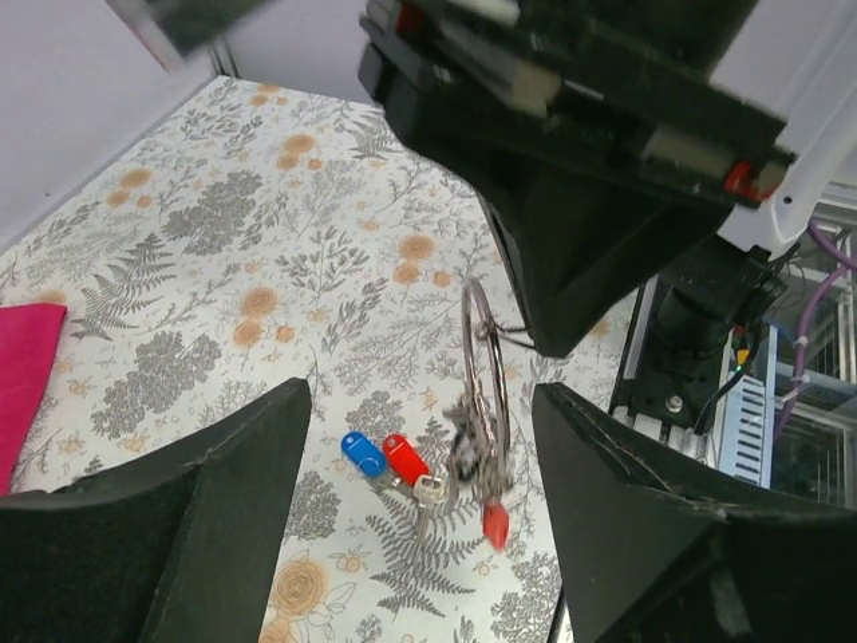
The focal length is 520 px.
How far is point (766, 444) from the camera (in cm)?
43.9
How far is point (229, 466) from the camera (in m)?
0.090
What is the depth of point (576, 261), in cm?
16.1
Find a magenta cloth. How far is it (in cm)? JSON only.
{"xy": [31, 327], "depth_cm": 52.5}
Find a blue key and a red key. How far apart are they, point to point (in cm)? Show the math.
Blue key: pixel (358, 449), depth ≈ 44.4 cm
Red key: pixel (403, 458), depth ≈ 43.3 cm
Offset across the image ≈ 4.0 cm
Depth offset = 44.4 - 43.3 = 1.1 cm
Straight-line distance = sqrt(offset across the image^2 + depth offset^2) = sqrt(4.0^2 + 1.1^2) = 4.1 cm
